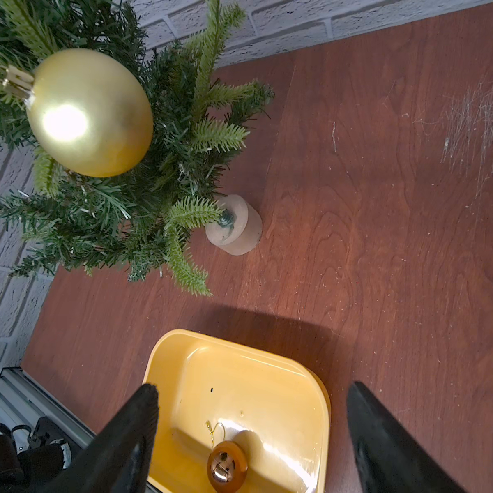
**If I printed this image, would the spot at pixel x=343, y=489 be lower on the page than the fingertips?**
Yes.

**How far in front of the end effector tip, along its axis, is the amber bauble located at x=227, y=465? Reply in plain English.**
Looking down the gripper's axis, the fingertips are behind the amber bauble located at x=227, y=465 by 11.5 centimeters.

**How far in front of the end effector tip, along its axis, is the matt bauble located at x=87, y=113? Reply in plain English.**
Looking down the gripper's axis, the fingertips are behind the matt bauble located at x=87, y=113 by 7.3 centimeters.

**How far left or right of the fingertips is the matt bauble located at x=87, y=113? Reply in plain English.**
Lining my fingers up with the matt bauble located at x=87, y=113 takes a sideways move of 7.6 centimeters to the left.

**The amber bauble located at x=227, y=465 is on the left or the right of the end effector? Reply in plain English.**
To center on the amber bauble located at x=227, y=465, the arm must translate left.

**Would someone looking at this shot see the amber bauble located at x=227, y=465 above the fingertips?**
No.

